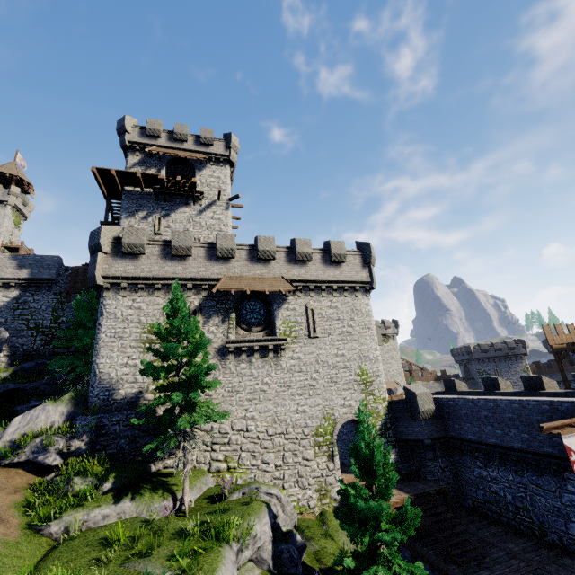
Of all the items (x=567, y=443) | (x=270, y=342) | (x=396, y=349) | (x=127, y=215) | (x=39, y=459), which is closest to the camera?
(x=567, y=443)

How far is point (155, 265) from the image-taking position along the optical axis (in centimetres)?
1938

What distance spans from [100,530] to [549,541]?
69.9 ft

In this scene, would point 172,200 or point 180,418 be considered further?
point 172,200

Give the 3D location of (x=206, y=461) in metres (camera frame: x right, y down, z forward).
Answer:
(-4.60, 9.84, 16.27)

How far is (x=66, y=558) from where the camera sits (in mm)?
9594

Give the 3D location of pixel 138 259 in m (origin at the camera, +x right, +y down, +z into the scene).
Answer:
(-9.92, -1.89, 19.19)

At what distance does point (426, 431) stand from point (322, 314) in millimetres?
10835

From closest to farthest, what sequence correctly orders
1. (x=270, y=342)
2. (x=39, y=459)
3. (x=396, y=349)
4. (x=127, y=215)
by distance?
(x=39, y=459) < (x=270, y=342) < (x=127, y=215) < (x=396, y=349)

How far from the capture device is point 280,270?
21.9 meters

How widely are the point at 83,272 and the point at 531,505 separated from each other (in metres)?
40.2

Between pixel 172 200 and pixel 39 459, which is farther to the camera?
pixel 172 200

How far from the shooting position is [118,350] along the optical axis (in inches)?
688

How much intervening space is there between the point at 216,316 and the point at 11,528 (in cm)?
1264

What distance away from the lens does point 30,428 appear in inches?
591

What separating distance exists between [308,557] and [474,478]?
1235 centimetres

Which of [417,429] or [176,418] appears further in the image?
[417,429]

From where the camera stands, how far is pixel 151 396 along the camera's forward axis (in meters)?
17.2

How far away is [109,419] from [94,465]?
9.58ft

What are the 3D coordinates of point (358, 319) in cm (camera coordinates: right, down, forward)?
(563, 254, 2294)

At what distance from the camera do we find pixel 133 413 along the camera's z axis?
16.4m

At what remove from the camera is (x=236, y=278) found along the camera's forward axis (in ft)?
67.5

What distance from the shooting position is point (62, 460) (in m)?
14.0
